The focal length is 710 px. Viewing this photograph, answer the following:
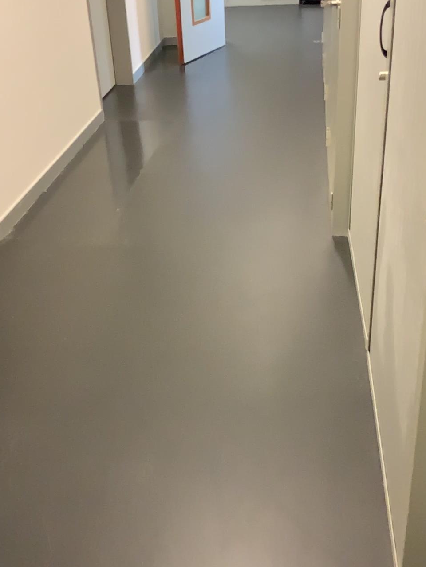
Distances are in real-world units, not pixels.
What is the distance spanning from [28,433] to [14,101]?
81.1 inches

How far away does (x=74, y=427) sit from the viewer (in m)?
2.22

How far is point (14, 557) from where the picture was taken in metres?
1.79

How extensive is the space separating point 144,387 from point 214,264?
917 millimetres

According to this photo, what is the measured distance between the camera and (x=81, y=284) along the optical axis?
306 centimetres

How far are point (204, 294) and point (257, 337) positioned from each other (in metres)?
0.40

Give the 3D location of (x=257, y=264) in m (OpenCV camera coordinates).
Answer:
(0.20, -0.08, 3.13)

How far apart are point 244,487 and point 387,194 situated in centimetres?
91

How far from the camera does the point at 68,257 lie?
3.30 meters

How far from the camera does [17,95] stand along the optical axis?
3.69 m

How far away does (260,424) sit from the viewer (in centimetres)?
220

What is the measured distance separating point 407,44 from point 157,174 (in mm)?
2629

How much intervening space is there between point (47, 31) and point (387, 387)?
3.13 m

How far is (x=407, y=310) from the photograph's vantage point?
153cm

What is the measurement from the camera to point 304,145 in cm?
459

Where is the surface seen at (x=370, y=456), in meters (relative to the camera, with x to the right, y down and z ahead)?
(0.46, 0.51, 2.03)

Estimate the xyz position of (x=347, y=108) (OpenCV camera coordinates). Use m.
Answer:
(0.56, -0.73, 2.97)

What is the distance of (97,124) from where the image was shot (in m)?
5.02
